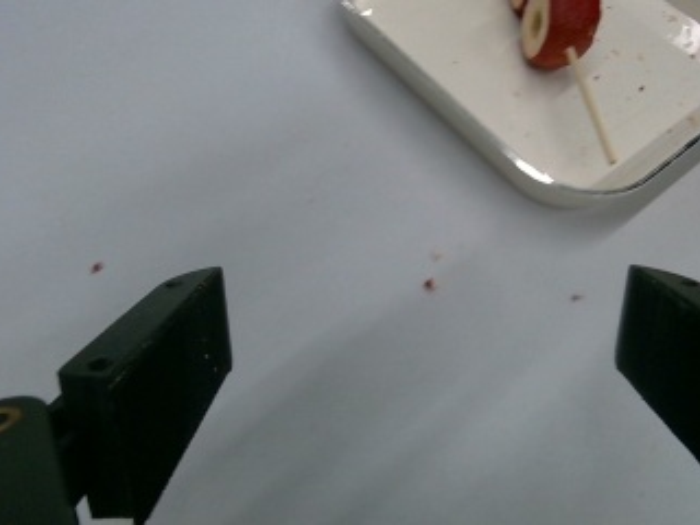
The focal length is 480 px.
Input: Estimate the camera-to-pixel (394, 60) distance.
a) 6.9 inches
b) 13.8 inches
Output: a) 6.9 inches
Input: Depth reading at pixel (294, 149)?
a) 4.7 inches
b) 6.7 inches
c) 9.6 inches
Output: b) 6.7 inches
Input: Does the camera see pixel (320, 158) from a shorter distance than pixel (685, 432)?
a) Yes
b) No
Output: b) No
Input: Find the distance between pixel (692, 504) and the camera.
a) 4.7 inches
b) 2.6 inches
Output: a) 4.7 inches
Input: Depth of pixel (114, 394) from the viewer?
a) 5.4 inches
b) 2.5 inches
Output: b) 2.5 inches
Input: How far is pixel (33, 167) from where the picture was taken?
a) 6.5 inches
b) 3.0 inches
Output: a) 6.5 inches
